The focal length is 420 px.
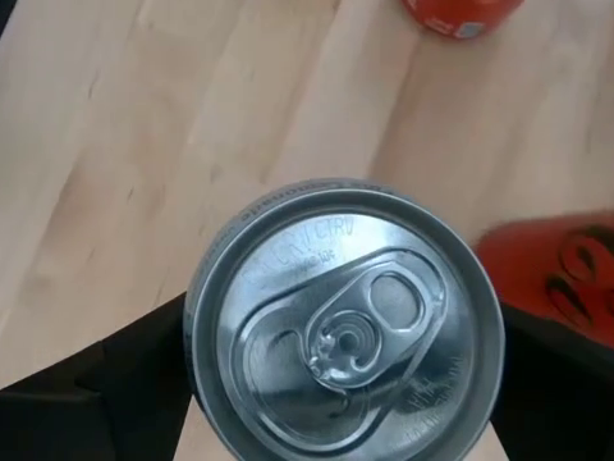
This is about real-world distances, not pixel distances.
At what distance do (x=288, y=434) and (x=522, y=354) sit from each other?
4.6 cm

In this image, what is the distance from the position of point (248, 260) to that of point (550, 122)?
222 millimetres

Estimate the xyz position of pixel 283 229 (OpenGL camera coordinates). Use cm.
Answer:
(-0.4, 0.0, -7.5)

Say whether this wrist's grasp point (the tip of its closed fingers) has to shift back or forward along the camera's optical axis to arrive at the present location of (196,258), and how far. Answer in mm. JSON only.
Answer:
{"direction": "forward", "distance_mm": 97}

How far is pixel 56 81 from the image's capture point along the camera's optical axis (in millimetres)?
204

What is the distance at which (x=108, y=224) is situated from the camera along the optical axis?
0.203 meters

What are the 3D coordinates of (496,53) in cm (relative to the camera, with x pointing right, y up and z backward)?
(10.4, 9.7, -22.8)

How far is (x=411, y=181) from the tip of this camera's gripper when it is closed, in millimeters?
128

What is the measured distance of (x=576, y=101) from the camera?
9.11 inches

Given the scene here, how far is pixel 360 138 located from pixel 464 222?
0.232 feet

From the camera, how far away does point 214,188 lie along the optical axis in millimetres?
209

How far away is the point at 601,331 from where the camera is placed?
0.129 m

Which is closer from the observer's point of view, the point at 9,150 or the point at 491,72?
the point at 9,150

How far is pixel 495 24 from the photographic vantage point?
21.1cm

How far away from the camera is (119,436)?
0.064m

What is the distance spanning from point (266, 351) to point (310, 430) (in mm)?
16

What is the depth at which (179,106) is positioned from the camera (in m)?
0.209

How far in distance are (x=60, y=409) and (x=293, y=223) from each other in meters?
0.044

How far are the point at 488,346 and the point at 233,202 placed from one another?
0.508 feet

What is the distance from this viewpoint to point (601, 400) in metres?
0.062

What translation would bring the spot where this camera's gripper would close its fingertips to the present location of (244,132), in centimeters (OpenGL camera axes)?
(-4.0, 6.9, -10.3)

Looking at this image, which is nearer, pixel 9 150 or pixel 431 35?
pixel 9 150

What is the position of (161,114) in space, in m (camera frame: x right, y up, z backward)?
(-0.074, 0.059, -0.208)

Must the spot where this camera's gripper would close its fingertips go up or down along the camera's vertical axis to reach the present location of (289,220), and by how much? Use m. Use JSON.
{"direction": "up", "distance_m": 0.021}
